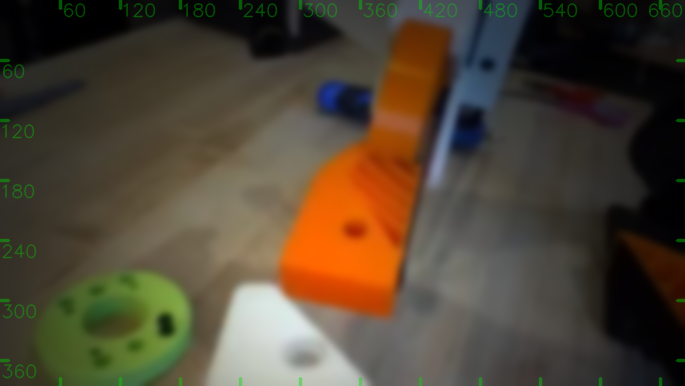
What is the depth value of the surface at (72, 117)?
58.0 cm

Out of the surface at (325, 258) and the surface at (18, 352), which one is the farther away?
the surface at (18, 352)

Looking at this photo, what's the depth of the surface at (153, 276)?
36.7 cm

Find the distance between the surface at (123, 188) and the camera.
48.4 cm

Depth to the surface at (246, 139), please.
58.5 cm

